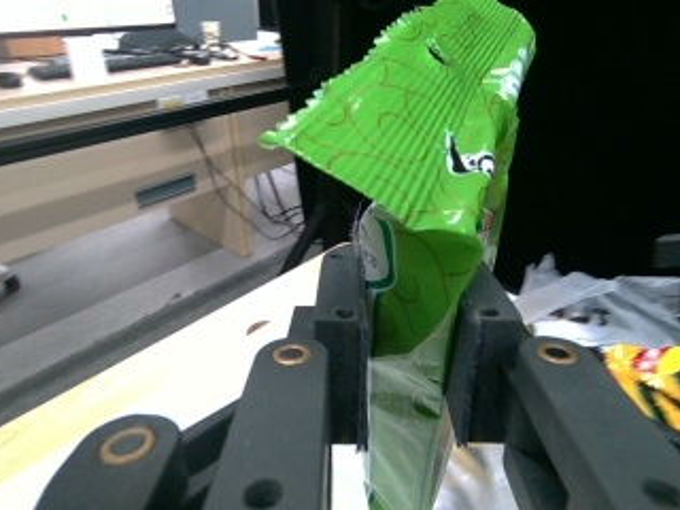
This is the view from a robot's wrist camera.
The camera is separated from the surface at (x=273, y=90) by 132.4 centimeters.
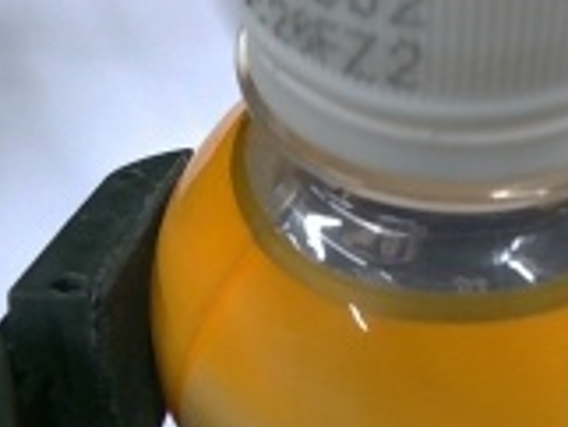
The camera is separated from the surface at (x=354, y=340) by 6.7 centimeters.
